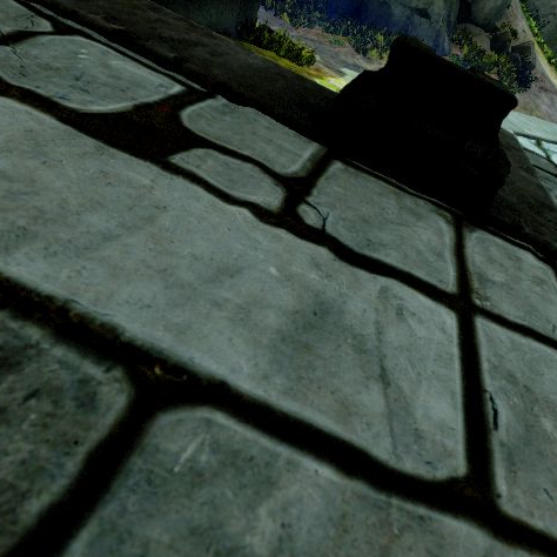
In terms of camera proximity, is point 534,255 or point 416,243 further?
point 534,255

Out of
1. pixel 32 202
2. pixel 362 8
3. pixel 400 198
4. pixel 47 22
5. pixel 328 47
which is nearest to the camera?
pixel 32 202

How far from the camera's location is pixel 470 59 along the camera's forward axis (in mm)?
14117

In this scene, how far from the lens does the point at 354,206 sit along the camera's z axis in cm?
119

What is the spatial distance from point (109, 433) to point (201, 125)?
1.06 metres

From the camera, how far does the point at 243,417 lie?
564mm

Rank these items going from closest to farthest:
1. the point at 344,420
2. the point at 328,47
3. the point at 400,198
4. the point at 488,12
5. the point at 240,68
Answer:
the point at 344,420 < the point at 400,198 < the point at 240,68 < the point at 328,47 < the point at 488,12

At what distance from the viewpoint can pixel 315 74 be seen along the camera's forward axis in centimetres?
691

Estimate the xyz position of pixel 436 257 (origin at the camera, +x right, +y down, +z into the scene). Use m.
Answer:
(0.49, -0.06, 1.14)

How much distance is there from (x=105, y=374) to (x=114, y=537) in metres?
0.21

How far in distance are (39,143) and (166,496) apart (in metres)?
0.85

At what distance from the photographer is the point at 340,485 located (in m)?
0.53

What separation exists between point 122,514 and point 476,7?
2004cm

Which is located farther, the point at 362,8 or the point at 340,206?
the point at 362,8

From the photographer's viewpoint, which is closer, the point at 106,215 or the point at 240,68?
the point at 106,215

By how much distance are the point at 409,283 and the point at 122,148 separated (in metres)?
0.83

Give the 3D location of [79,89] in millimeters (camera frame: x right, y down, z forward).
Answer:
(-582, -552, 1191)

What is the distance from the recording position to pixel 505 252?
51.9 inches

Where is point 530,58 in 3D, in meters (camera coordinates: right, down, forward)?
(10.72, -9.30, 15.74)

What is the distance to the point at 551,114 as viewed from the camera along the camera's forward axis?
15589mm

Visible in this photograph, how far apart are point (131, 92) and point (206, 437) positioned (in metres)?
1.18

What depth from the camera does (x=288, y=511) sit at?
0.48 m

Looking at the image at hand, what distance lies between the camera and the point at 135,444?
0.50m
